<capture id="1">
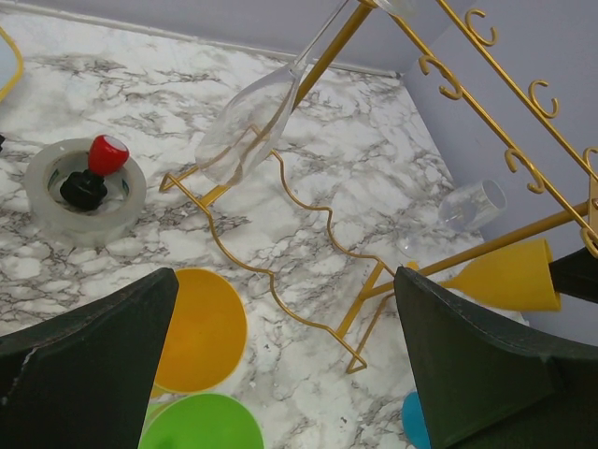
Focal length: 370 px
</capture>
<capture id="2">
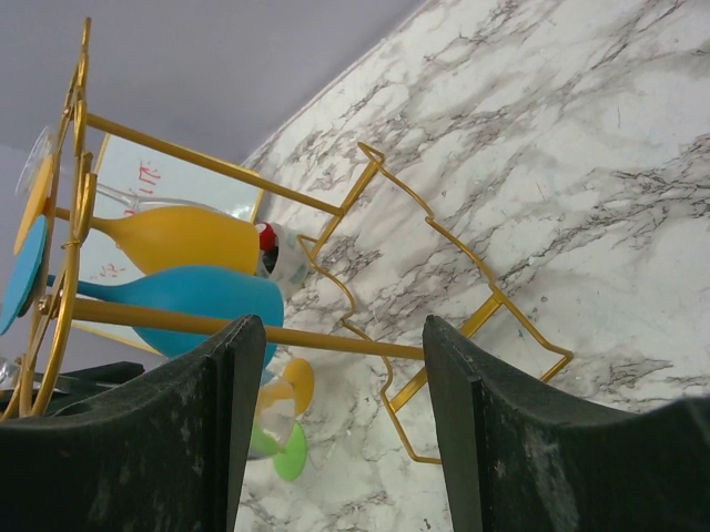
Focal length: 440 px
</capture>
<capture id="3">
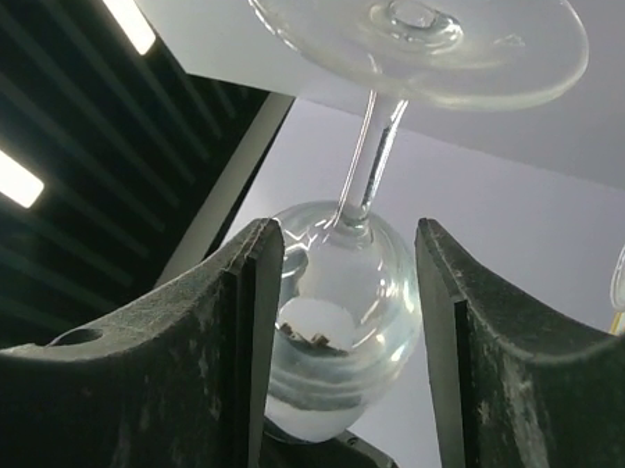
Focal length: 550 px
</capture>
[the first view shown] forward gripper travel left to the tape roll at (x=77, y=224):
15 centimetres
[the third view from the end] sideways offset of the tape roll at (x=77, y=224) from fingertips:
21 centimetres to the left
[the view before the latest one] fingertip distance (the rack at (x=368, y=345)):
17 centimetres
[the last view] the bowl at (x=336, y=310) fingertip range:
3 centimetres
